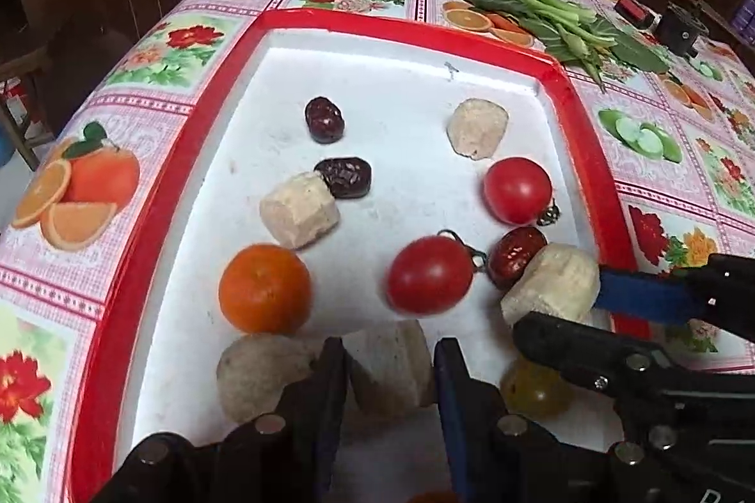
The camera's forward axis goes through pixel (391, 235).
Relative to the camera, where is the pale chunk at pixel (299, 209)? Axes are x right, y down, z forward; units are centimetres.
(-3.4, -1.4, 14.7)
